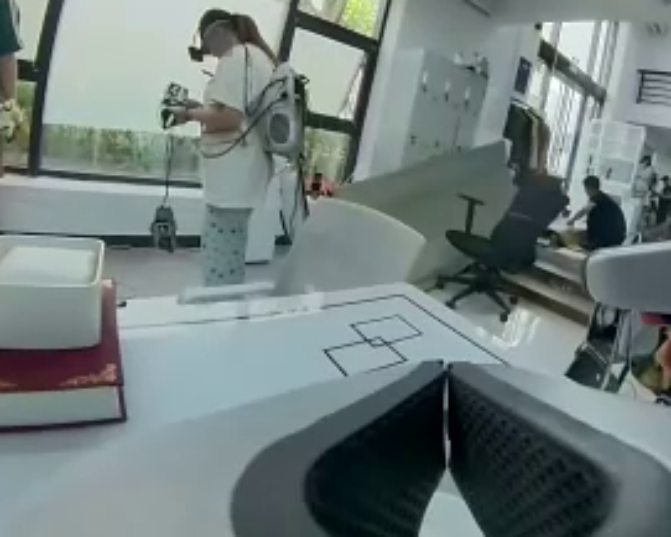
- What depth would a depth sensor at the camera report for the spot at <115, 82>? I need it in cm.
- 238 cm
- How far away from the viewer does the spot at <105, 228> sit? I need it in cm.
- 249 cm
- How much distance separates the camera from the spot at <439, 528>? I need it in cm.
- 29 cm
